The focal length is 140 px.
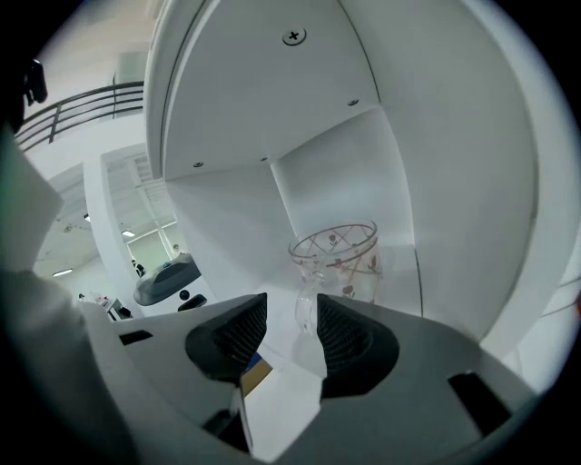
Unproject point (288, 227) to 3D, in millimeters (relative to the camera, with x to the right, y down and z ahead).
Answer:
(-7, -5, 333)

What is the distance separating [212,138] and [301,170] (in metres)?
0.19

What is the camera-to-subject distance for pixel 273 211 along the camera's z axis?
0.30 m

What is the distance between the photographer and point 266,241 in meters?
0.28

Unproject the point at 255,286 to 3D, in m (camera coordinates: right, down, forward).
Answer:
(-0.069, 0.110, 0.249)

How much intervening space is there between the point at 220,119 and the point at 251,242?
20.3 centimetres

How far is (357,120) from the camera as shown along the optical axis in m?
0.18

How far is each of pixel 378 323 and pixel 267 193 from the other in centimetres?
28.7

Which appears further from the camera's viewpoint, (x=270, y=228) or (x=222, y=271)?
(x=270, y=228)

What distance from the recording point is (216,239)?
0.679ft

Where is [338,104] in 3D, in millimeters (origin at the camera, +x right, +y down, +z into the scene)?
(58, -154, 130)

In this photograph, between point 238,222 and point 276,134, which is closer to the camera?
point 276,134

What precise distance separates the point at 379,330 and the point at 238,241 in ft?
0.76

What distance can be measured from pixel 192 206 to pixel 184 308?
69.3cm

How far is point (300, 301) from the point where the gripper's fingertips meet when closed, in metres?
0.09

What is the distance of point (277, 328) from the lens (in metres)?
0.14

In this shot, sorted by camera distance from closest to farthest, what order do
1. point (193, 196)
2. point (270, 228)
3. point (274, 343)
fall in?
point (274, 343), point (193, 196), point (270, 228)

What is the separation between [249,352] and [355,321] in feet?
0.22

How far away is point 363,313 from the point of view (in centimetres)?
6.6

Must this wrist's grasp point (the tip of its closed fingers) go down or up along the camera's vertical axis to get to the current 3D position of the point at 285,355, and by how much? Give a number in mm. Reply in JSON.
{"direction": "down", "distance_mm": 72}

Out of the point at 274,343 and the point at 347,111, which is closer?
the point at 274,343

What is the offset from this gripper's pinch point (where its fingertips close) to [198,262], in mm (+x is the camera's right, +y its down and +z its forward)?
(-133, -4, 75)

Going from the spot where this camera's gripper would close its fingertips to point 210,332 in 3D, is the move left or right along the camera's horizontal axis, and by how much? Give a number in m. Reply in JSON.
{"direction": "left", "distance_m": 0.028}

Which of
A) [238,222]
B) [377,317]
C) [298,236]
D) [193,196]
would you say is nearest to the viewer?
[377,317]

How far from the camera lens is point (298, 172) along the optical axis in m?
0.29

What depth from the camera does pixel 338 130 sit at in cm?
20.3

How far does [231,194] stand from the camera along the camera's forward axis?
0.23 metres
